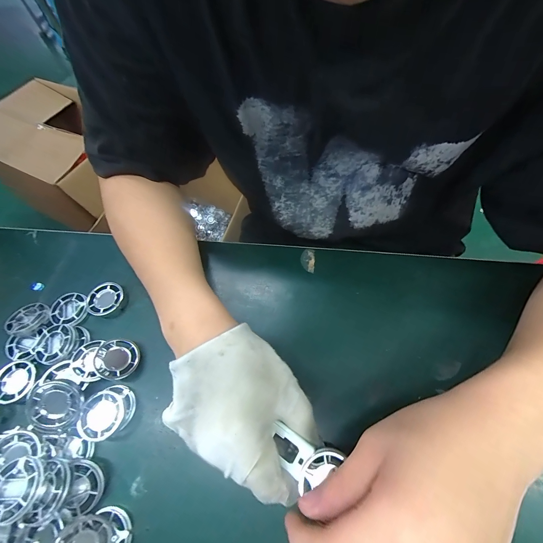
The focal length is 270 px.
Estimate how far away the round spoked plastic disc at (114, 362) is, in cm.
26.3
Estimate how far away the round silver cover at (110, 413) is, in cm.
24.4
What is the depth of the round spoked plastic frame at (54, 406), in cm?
22.9
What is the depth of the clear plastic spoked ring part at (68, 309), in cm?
30.0
